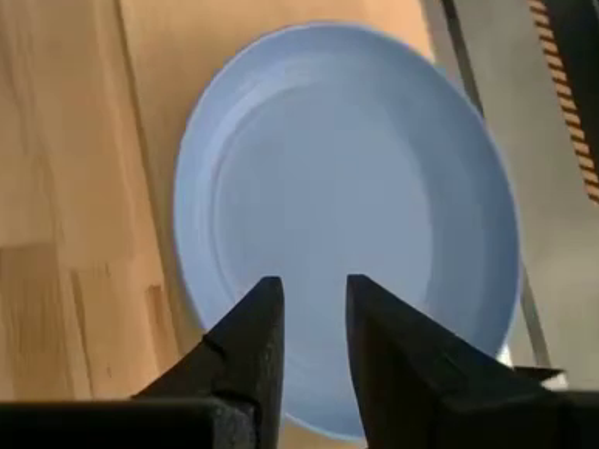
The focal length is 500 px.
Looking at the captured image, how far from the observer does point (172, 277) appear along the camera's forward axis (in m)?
0.220

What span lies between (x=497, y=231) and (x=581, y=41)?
7.701 feet

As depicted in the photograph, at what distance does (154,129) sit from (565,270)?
2.018 m

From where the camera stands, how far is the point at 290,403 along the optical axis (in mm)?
208

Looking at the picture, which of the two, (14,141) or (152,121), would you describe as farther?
(14,141)

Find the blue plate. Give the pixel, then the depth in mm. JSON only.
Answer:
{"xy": [345, 226], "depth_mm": 247}

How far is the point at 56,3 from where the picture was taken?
35.6cm

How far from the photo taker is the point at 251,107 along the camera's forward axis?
0.742ft

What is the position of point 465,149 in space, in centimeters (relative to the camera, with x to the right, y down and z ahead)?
(9.1, -4.2, 28.1)

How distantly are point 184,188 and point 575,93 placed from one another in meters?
2.288

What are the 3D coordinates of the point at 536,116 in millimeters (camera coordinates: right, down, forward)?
(923, -423, 2004)

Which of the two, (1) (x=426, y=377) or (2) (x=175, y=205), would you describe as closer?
(1) (x=426, y=377)

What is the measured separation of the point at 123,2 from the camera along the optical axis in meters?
0.229

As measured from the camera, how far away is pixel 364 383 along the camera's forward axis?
0.301 feet

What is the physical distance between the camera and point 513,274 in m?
0.271

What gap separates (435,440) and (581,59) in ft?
8.222

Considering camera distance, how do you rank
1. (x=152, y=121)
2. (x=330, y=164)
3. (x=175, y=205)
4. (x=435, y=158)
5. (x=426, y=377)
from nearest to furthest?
1. (x=426, y=377)
2. (x=175, y=205)
3. (x=152, y=121)
4. (x=330, y=164)
5. (x=435, y=158)

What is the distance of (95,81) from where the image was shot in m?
0.362
